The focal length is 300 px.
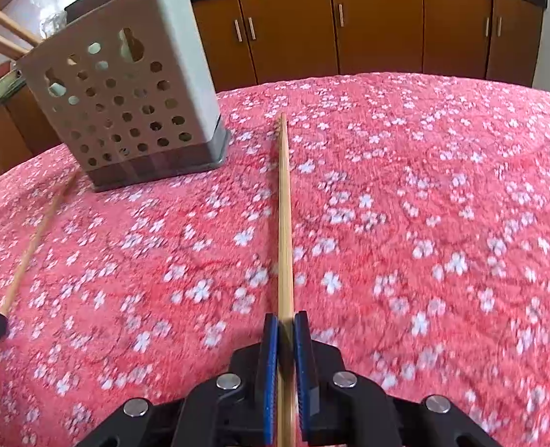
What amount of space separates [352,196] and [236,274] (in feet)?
0.26

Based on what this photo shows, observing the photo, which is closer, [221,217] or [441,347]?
[441,347]

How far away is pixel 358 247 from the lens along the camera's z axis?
0.14m

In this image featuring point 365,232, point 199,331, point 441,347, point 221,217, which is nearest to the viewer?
point 441,347

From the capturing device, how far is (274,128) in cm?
23.6

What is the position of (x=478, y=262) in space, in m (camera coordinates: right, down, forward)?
(0.101, 0.018, 0.124)

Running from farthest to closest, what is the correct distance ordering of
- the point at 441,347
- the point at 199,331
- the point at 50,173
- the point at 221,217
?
1. the point at 50,173
2. the point at 221,217
3. the point at 199,331
4. the point at 441,347

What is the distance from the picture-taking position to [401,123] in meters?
0.22

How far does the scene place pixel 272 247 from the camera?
0.15 meters

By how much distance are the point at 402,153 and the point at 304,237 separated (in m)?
0.10

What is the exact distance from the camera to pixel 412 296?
12.1 cm

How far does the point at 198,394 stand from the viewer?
64 mm

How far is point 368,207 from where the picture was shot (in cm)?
16.2

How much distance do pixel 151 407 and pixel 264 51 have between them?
1.34 meters

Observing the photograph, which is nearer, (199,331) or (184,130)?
(199,331)

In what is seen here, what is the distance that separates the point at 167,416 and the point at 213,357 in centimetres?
5.8

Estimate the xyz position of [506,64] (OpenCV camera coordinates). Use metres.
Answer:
(1.153, -0.847, 1.026)

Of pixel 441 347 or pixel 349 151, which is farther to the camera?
pixel 349 151

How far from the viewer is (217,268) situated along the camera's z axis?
0.15 metres

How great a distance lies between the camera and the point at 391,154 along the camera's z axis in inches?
7.54

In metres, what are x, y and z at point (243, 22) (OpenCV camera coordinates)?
(-0.136, -0.833, 1.039)

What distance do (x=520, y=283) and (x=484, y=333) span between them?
3.7cm

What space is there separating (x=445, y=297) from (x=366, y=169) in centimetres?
9.8
